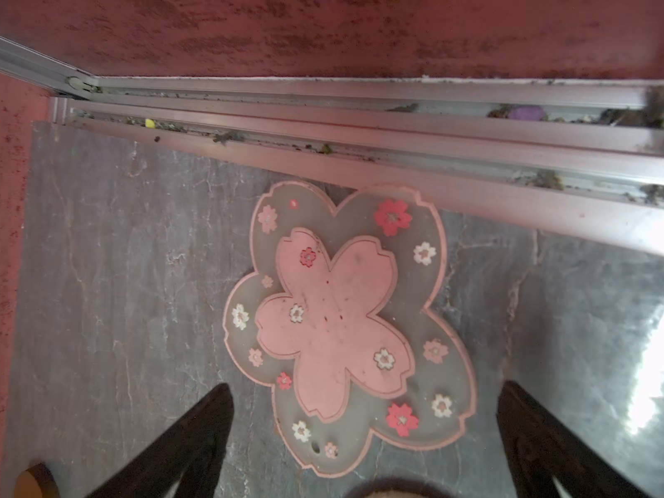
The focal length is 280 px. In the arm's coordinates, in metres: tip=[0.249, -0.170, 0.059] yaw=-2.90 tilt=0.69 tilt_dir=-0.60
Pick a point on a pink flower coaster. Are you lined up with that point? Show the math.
Pink flower coaster: pixel (334, 333)
Spot straight below the gripper: (405, 354)
Error right in the image ~ -0.040 m
Error up in the image ~ 0.005 m
Image right, in the arm's axes = (cos(yaw), sin(yaw)) = (cos(-2.90), sin(-2.90)) = (-0.971, -0.239)
Image up, in the arm's axes = (-sin(yaw), cos(yaw)) = (0.239, -0.971)
Move = error right * image right + error up * image up = -0.040 * (-0.971, -0.239) + 0.005 * (0.239, -0.971) = (0.040, 0.005) m
Target = tip + move = (0.249, -0.170) + (0.040, 0.005) = (0.289, -0.165) m
Length of the move = sqrt(0.040**2 + 0.005**2) = 0.040 m
Lined up (within 0.02 m)? 0.040 >= 0.02, so no
